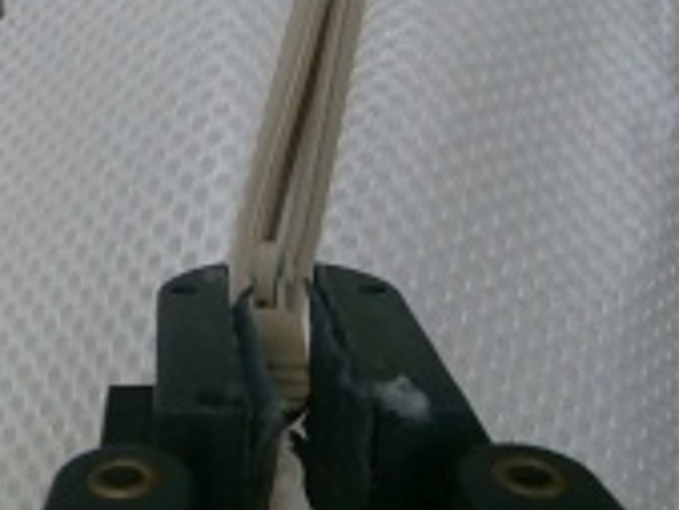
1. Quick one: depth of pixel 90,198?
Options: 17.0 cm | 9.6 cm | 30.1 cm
17.0 cm
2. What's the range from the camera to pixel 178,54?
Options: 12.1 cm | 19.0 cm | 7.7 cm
19.0 cm
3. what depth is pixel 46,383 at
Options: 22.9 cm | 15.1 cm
15.1 cm
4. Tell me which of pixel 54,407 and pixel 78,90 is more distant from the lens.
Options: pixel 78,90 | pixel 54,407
pixel 78,90
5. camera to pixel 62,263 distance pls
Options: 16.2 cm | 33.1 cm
16.2 cm
